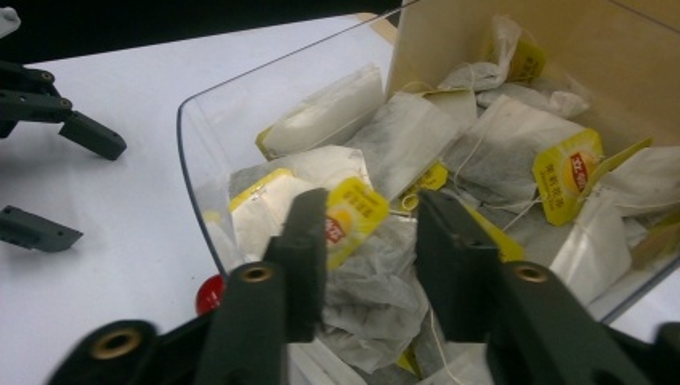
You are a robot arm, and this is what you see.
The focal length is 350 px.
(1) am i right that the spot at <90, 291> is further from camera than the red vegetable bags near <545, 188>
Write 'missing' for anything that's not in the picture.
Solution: missing
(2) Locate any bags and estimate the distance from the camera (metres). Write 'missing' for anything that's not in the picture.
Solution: <481, 153>, 0.13 m
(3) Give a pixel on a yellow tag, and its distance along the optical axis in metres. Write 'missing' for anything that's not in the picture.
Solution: <353, 215>, 0.12 m
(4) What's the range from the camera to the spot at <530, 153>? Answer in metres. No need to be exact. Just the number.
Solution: 0.12
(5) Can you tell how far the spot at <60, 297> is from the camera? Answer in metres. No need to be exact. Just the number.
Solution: 0.21
